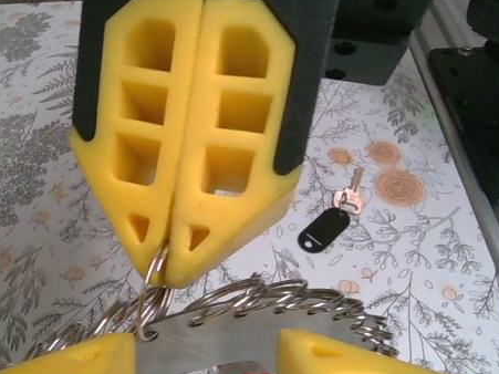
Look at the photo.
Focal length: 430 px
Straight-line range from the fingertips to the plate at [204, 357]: 23 millimetres.
